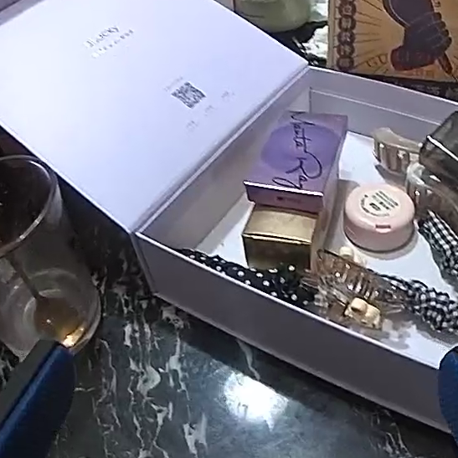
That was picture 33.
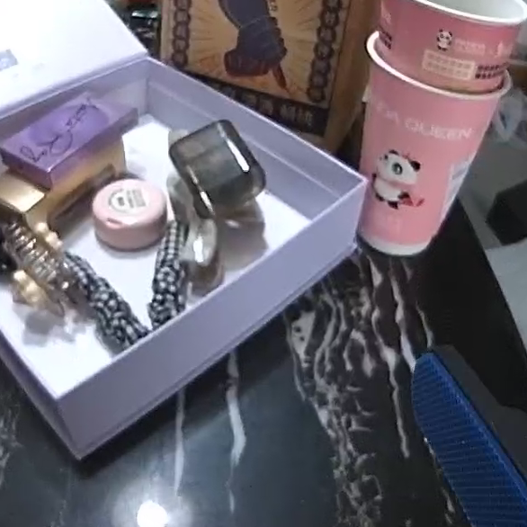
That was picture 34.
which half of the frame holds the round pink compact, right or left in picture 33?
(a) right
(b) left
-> (a)
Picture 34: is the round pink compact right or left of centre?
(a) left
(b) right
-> (a)
